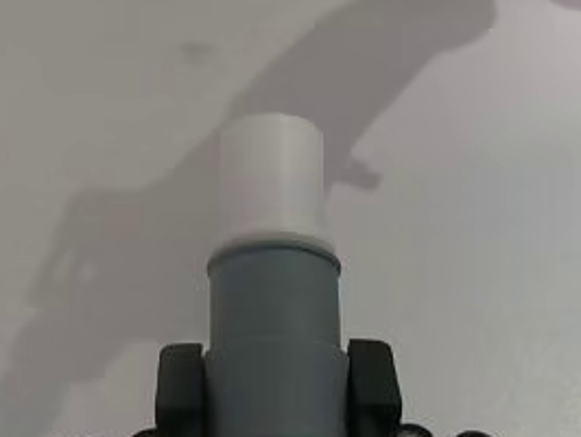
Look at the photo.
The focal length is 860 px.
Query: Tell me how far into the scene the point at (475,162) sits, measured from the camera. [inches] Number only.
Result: 15.4
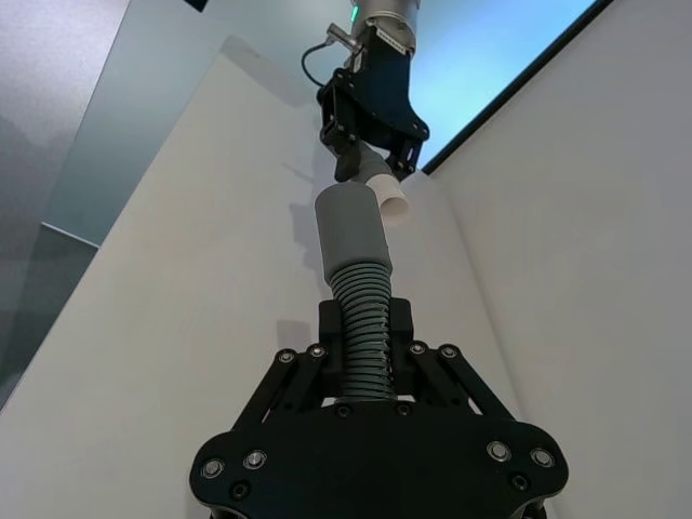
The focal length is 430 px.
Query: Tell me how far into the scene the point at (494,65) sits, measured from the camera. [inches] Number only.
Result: 37.7
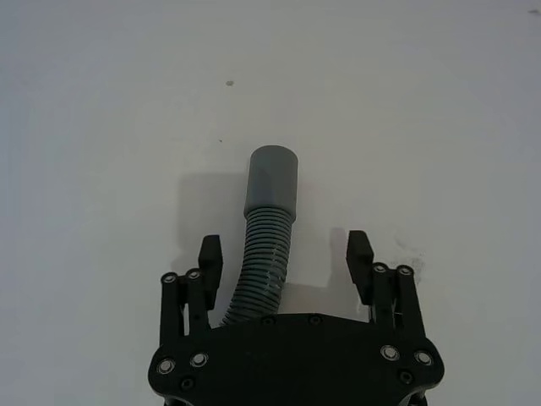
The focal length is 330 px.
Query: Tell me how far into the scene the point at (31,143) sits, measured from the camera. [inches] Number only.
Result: 8.0
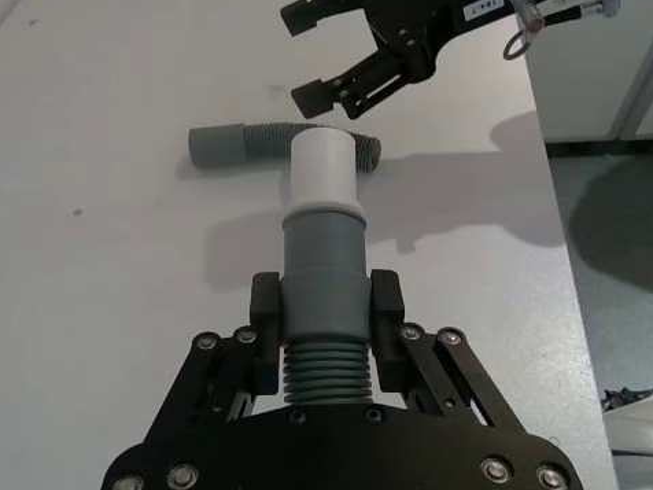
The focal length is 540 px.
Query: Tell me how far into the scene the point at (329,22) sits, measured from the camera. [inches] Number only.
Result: 18.9
